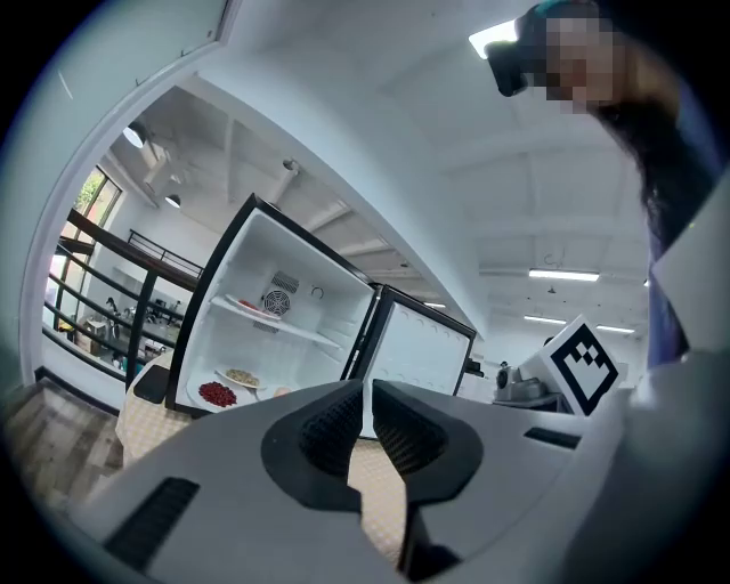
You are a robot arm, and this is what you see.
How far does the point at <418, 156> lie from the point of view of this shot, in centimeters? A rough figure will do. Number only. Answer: 191
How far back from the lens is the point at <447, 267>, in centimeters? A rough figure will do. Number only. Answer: 265
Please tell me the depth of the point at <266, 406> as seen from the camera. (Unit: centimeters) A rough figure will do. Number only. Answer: 6
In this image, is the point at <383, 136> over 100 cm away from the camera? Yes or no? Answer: Yes
